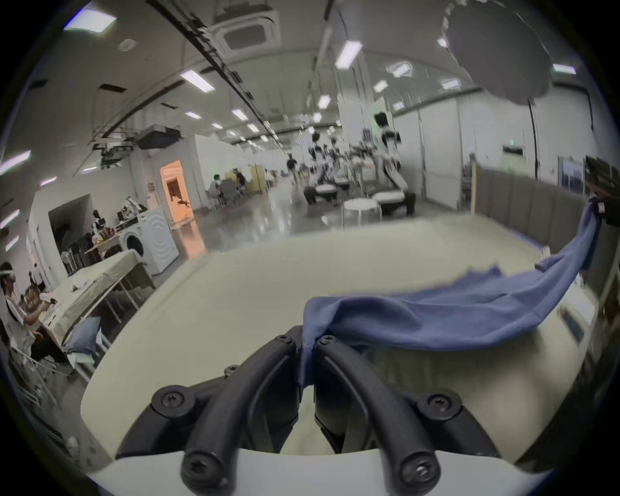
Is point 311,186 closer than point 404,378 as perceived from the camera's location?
No

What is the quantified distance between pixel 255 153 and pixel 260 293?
24.897ft

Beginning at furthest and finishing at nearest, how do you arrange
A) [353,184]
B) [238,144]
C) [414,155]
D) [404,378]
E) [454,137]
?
[238,144]
[353,184]
[414,155]
[454,137]
[404,378]

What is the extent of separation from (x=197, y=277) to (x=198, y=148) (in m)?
7.130

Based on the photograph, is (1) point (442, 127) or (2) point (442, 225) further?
(1) point (442, 127)

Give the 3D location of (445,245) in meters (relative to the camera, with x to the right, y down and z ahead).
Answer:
(0.563, -0.012, 0.632)

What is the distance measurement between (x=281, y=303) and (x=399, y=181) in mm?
2615

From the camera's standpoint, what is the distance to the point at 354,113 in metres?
4.818

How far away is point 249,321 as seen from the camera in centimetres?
45.9

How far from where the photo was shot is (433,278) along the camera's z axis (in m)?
0.480

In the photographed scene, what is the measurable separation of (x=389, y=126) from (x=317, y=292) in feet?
8.354

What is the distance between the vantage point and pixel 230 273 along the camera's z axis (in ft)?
2.384

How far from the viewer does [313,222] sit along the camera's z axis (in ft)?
9.060

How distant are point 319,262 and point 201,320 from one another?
46.7cm

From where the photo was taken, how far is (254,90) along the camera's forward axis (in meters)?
5.797

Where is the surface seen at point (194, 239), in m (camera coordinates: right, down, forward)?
(-2.331, -0.198, 3.243)

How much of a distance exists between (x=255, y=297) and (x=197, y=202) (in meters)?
7.318

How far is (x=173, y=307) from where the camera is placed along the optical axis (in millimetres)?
546

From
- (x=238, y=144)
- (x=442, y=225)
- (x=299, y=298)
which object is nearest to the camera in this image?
(x=299, y=298)

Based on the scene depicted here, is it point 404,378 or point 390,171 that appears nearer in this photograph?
point 404,378

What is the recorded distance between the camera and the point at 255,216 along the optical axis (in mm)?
3906

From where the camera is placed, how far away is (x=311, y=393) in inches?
10.32

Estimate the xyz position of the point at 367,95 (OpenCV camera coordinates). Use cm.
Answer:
(189.4, -503.3, 445.4)
